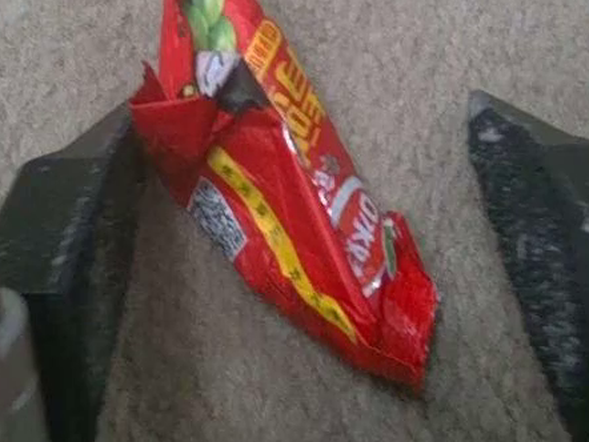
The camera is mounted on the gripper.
more remote of the spot at pixel <181, 292> and the spot at pixel <560, 238> - The spot at pixel <181, 292>.
more remote of the red snack wrapper near <281, 187> and the spot at pixel <444, 224> - The spot at pixel <444, 224>.
more remote of the spot at pixel <109, 184> and the spot at pixel <172, 356> - The spot at pixel <172, 356>.
sensor-to-spot at pixel <537, 420> distance - 0.133 meters.
depth of the spot at pixel <405, 81> - 0.148 meters.
